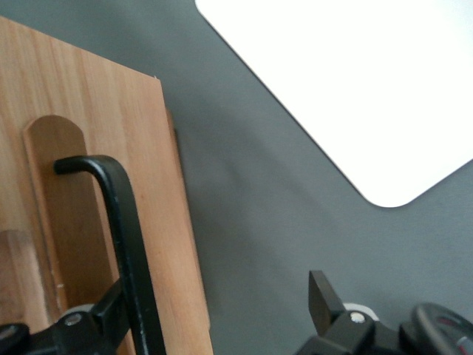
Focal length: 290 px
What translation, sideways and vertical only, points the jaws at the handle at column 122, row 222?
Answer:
left by 3.6 cm, then up by 4.1 cm
